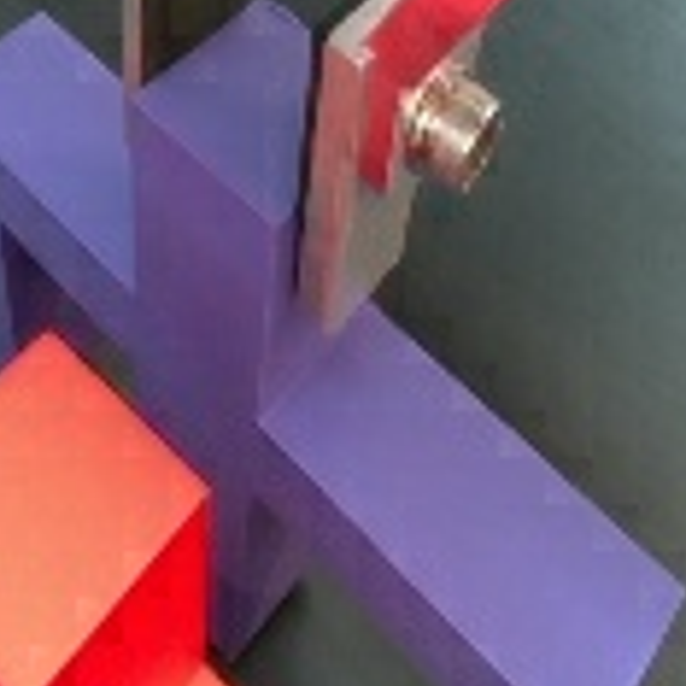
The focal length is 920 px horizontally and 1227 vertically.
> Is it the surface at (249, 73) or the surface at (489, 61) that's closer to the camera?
the surface at (249, 73)
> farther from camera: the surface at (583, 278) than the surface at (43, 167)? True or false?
true
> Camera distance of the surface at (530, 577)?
15.0 cm
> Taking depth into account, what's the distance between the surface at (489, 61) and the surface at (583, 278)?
4.5 cm
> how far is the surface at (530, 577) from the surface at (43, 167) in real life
10.9 cm
